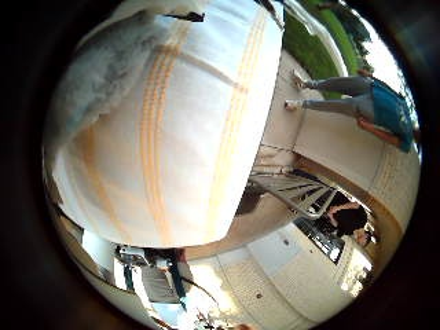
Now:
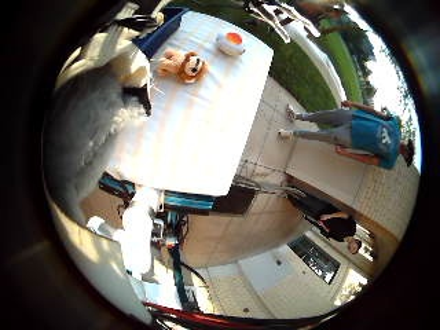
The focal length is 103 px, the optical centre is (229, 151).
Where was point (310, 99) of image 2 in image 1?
[314, 66]
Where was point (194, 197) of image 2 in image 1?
hidden
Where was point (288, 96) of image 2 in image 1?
[291, 61]
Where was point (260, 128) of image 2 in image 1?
hidden
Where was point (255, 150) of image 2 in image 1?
hidden
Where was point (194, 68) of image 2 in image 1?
out of view
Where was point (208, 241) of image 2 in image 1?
hidden
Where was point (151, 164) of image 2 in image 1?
out of view
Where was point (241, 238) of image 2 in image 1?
[248, 224]
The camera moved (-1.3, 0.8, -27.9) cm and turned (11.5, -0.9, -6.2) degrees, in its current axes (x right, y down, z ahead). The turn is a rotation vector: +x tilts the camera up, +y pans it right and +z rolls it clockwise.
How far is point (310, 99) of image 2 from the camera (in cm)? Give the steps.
Match in image 1: (314, 66)
Lens distortion: too large to triangulate
Estimated depth ≈ 149.6 cm
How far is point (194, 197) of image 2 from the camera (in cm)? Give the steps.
Match in image 1: hidden, so can't triangulate
Estimated depth ≈ 42.0 cm
